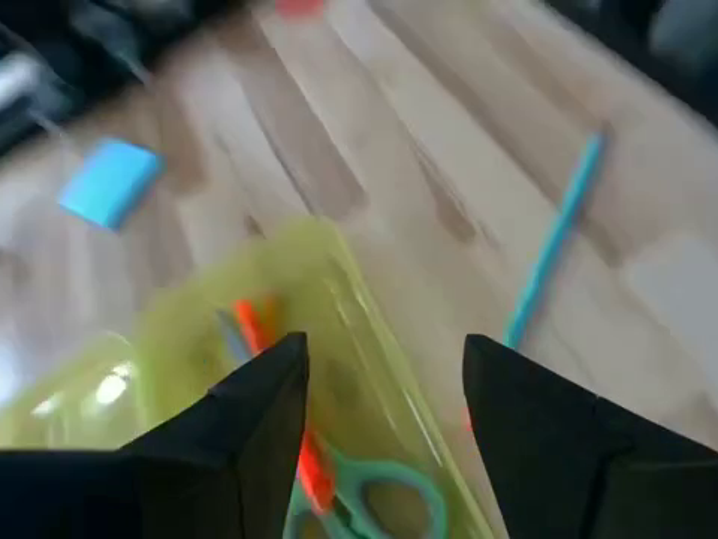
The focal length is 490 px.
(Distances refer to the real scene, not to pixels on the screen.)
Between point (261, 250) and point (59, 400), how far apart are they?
17.5cm

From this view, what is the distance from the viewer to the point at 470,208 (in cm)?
29.4

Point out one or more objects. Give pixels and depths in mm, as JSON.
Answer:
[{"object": "slim teal pen", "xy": [549, 246], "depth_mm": 268}]

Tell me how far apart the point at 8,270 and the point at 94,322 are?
5.12 inches

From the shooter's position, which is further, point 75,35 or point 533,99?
point 75,35

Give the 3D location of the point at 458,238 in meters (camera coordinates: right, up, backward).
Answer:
(0.059, 0.018, -0.288)

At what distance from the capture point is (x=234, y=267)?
1.089 feet

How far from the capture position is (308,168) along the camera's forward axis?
351 millimetres

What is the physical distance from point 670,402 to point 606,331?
4.1 cm

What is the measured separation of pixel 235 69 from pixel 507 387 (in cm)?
42.6

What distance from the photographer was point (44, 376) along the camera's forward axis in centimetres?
34.2

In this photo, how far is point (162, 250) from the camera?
14.21 inches

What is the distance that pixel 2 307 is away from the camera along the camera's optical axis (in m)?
0.390

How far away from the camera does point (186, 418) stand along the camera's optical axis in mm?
65

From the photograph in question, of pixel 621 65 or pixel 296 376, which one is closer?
pixel 296 376

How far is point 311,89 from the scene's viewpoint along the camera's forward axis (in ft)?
1.276

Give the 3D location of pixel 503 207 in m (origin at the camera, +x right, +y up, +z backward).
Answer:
(0.085, 0.037, -0.288)

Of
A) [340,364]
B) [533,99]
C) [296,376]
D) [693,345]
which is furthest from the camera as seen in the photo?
[533,99]
